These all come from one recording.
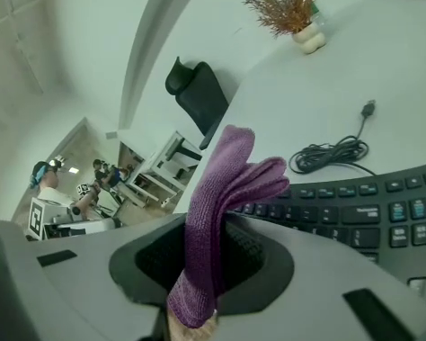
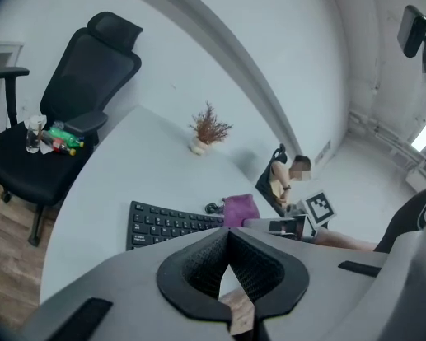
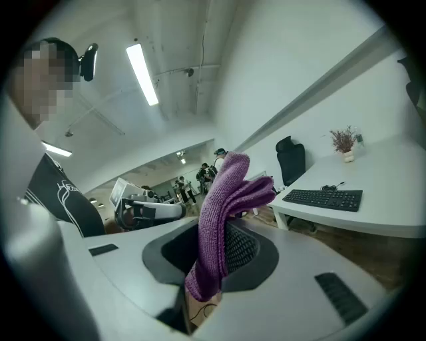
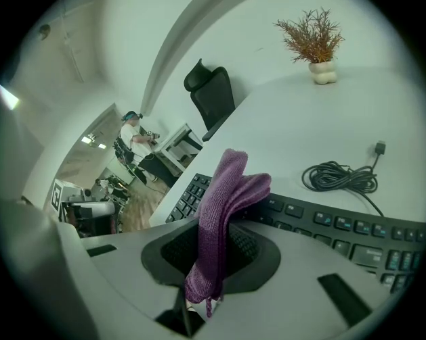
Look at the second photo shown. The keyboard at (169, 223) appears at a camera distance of 22 cm.
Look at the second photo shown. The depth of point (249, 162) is 149 cm.
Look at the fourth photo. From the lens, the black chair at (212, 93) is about 73 cm away.
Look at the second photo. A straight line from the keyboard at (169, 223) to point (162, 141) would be 42 cm long.
